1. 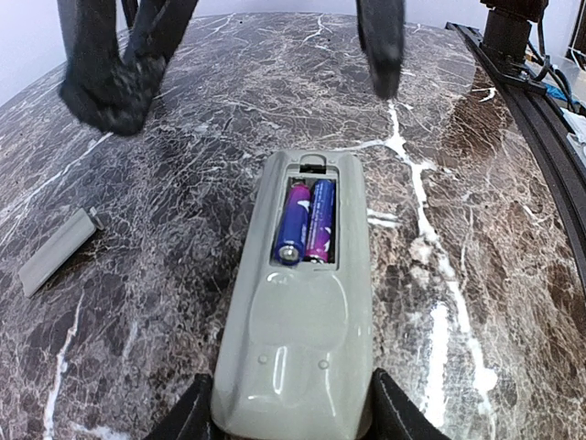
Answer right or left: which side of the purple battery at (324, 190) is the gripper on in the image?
Left.
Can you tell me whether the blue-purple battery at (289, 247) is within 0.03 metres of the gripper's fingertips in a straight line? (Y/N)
N.
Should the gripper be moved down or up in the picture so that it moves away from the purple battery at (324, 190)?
Down.
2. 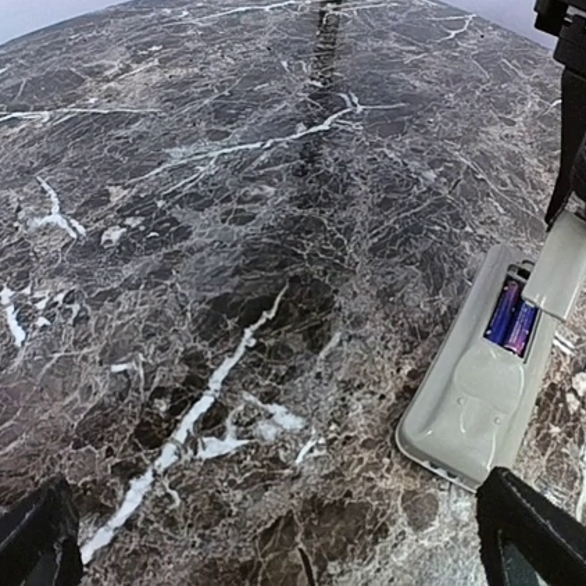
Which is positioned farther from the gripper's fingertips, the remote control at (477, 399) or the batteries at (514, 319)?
The batteries.
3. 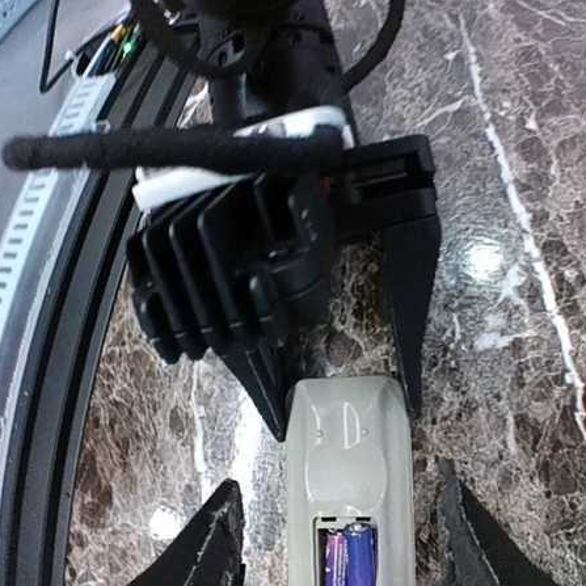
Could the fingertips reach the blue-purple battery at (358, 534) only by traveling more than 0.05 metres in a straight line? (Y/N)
Y.
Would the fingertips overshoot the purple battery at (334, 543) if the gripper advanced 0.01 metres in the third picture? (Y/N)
N.
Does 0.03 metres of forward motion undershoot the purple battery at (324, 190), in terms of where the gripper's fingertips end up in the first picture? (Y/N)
Y.
